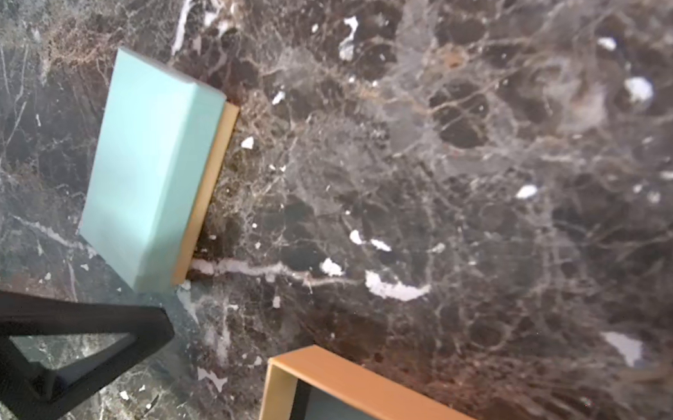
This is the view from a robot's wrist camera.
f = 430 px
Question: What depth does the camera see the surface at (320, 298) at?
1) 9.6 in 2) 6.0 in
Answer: 2)

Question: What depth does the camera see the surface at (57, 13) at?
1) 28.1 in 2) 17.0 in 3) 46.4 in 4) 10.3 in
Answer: 4)

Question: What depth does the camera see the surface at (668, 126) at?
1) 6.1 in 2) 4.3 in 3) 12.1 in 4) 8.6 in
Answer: 2)

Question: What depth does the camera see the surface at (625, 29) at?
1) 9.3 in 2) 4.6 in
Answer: 2)

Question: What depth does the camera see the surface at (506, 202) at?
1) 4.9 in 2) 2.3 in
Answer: 1)

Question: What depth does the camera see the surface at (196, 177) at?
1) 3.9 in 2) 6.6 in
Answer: 2)

